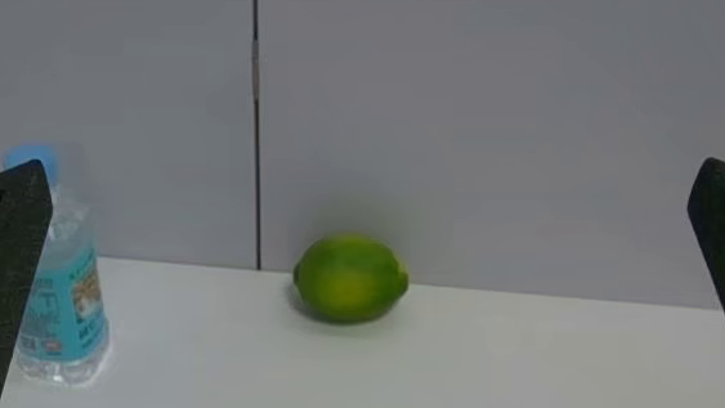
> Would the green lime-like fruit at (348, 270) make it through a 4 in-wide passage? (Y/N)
Y
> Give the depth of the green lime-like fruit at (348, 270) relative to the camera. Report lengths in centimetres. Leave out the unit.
60.9
